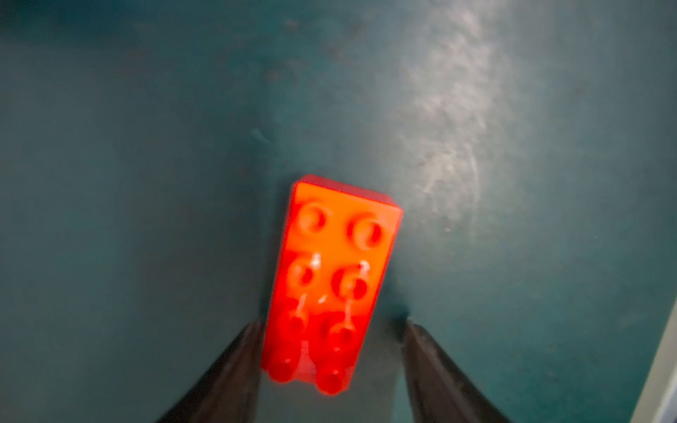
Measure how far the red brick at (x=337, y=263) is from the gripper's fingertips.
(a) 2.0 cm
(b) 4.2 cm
b
